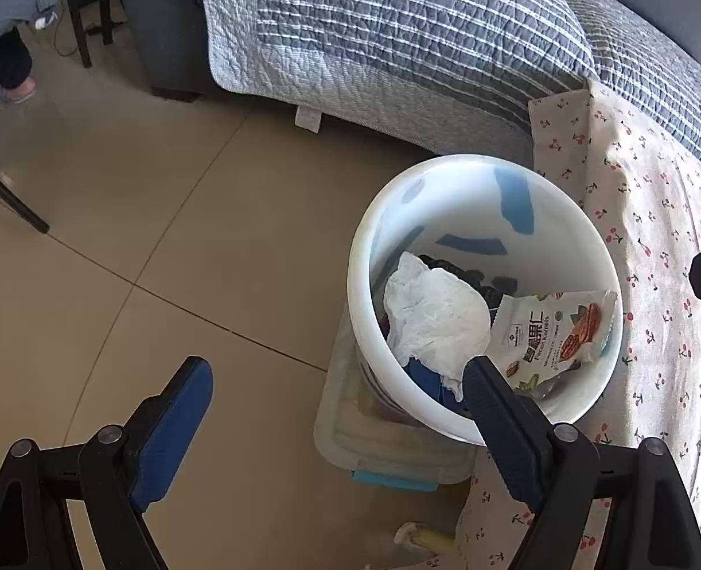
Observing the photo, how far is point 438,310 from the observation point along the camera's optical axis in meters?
0.225

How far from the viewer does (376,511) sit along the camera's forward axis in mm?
384

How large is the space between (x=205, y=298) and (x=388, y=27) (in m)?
0.427

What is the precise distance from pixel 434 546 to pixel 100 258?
24.07 inches

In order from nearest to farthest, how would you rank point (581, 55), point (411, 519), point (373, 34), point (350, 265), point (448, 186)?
point (350, 265)
point (448, 186)
point (581, 55)
point (373, 34)
point (411, 519)

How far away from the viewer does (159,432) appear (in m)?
0.070

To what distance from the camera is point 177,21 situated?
1.295 ft

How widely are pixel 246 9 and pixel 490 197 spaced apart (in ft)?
1.317

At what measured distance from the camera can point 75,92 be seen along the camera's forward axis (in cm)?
57.9

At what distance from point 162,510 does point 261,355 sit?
10.38 inches

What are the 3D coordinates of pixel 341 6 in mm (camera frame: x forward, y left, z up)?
(325, 9, 332)

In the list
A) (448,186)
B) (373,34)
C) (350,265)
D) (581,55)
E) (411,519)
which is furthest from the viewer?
(411,519)

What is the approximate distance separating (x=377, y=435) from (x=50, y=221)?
2.074 feet

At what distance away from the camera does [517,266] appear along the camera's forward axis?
0.283 metres

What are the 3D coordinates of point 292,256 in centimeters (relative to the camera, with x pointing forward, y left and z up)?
(49.8, 8.3, 4.0)

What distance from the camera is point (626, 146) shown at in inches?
9.58

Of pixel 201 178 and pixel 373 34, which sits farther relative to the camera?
pixel 201 178

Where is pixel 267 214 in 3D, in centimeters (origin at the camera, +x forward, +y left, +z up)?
(51.7, 12.7, 10.6)

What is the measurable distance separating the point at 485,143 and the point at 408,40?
0.181 metres

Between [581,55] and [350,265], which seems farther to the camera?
[581,55]

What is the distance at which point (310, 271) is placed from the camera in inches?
19.44

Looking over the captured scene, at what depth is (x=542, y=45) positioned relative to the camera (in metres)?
0.284

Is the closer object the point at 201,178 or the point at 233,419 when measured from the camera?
the point at 233,419
